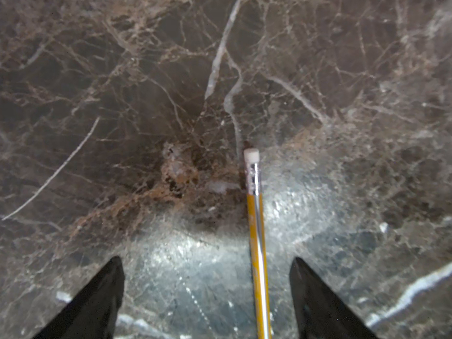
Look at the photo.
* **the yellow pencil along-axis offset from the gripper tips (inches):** 1.1
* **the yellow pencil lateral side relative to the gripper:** right
